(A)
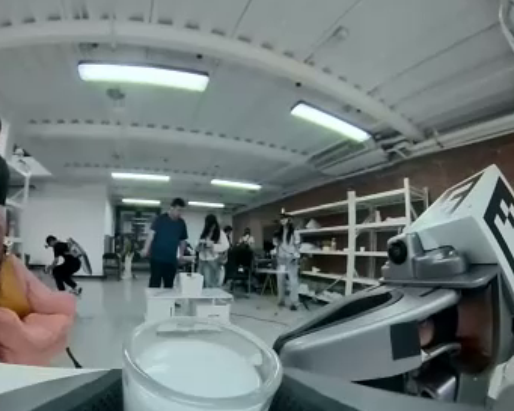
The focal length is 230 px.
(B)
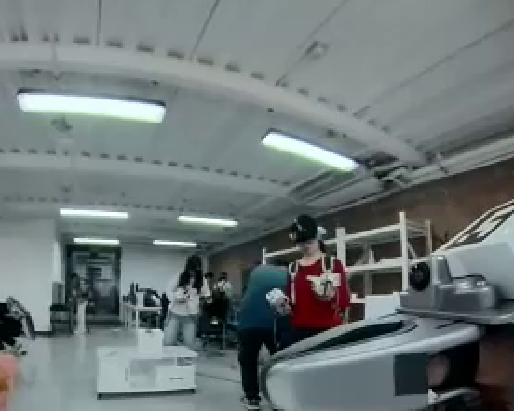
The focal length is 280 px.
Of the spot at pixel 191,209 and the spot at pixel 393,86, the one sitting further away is the spot at pixel 191,209.
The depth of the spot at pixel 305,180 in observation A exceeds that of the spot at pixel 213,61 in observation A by 3.26m.
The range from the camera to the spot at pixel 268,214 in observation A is 5.65m.
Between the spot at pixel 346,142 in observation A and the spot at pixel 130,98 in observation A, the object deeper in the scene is the spot at pixel 346,142 in observation A.
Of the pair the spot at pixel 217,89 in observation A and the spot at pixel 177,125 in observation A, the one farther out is the spot at pixel 177,125 in observation A.
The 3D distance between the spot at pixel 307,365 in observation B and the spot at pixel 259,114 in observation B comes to 3.19m.
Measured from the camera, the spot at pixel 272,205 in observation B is 5.61m away.
